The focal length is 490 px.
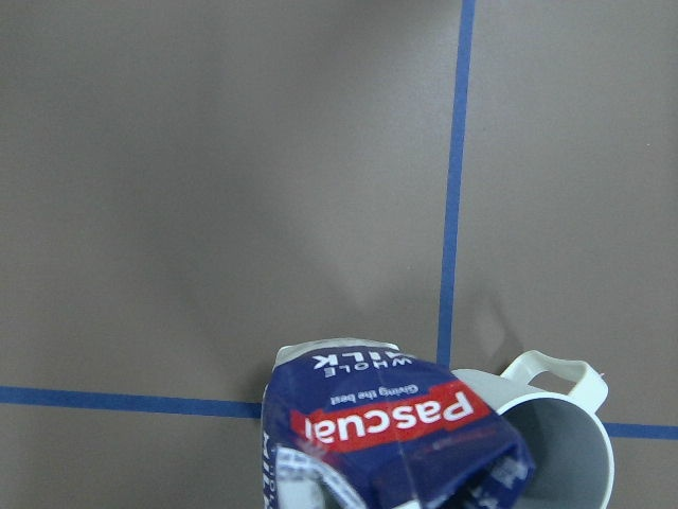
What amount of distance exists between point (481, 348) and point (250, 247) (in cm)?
17.9

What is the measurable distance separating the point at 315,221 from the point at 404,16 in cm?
16.5

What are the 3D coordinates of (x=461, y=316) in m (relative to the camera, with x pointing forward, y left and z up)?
(0.353, -0.088, -0.043)

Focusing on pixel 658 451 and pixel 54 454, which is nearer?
pixel 54 454

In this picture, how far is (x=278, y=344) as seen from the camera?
1.084 ft

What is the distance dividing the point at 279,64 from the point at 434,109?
11.6 centimetres

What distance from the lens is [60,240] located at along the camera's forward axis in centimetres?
31.2

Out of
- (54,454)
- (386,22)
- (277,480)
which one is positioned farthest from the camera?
(386,22)

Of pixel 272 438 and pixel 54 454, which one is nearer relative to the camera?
pixel 272 438

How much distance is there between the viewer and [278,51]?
13.47 inches

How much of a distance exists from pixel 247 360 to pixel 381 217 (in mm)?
134

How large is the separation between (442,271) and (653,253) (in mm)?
174

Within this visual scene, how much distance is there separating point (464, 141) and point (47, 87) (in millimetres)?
285

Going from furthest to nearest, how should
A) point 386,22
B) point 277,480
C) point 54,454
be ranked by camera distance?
1. point 386,22
2. point 54,454
3. point 277,480

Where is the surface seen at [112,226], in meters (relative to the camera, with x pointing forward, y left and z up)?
(0.318, 0.146, 0.020)

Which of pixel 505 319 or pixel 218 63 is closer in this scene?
pixel 218 63

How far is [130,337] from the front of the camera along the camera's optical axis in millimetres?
315

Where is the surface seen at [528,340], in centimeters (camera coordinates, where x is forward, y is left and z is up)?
(36.1, -13.9, -6.2)

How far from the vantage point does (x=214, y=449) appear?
31.9 cm

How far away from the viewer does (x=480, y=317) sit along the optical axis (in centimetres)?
35.6

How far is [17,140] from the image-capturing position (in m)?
0.311

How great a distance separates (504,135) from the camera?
0.367m

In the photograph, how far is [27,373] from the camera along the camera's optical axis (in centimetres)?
30.4
